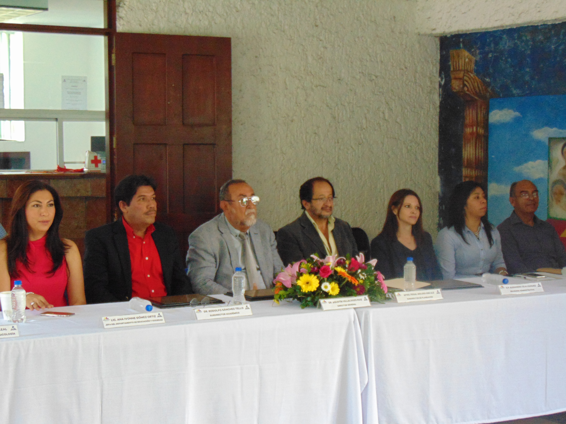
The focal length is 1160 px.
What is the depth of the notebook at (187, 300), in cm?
580.3
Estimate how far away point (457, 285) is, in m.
6.301
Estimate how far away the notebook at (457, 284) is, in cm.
631.0
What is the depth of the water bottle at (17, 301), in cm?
523.4
